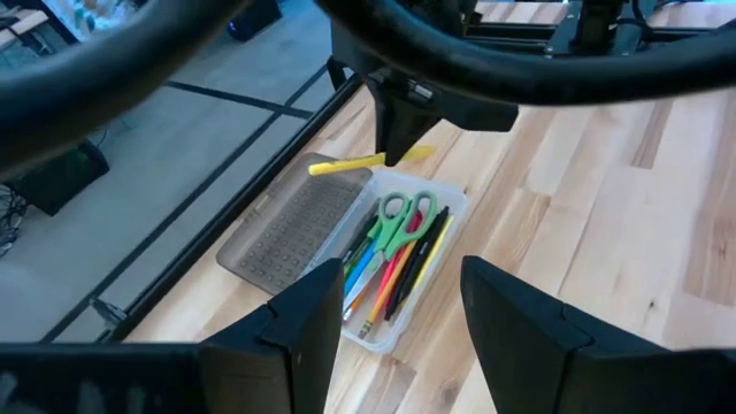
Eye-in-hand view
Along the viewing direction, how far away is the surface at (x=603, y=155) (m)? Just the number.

0.476

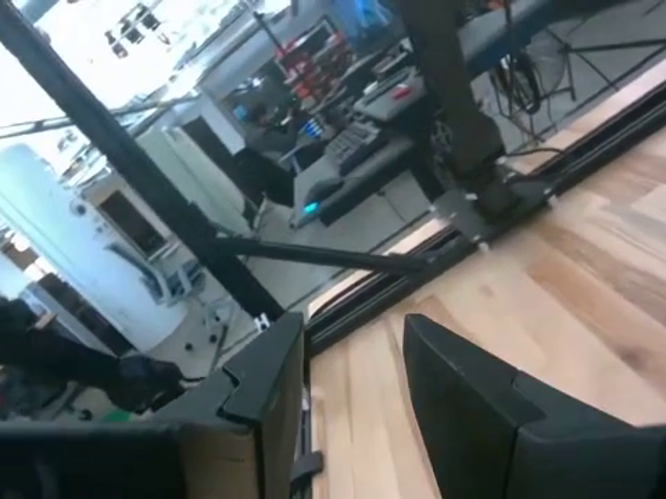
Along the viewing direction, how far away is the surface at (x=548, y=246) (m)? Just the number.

0.559

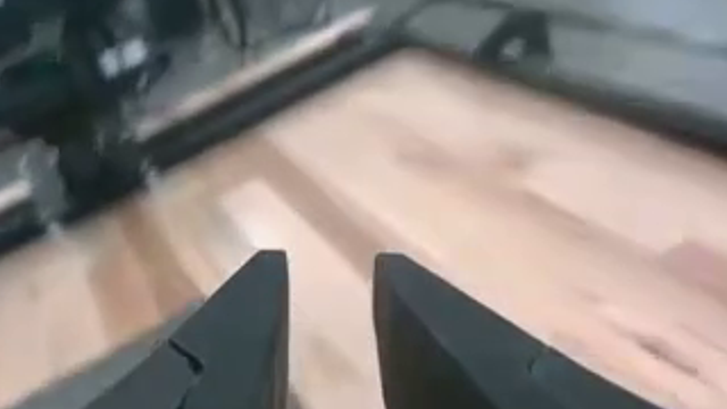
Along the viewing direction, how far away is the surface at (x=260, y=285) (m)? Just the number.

0.093

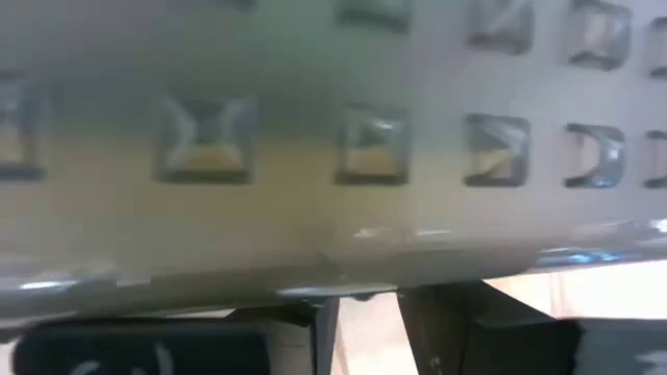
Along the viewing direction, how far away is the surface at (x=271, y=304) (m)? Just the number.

0.063

